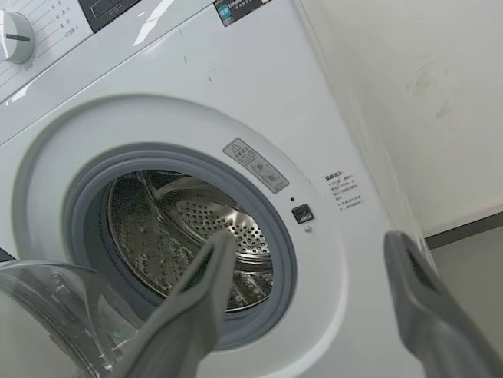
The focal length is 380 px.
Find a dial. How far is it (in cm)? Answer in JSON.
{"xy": [8, 34], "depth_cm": 40.5}
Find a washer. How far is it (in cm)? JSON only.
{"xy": [172, 130], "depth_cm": 44.9}
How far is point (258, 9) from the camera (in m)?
0.361
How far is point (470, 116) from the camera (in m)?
0.939
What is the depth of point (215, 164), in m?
0.464
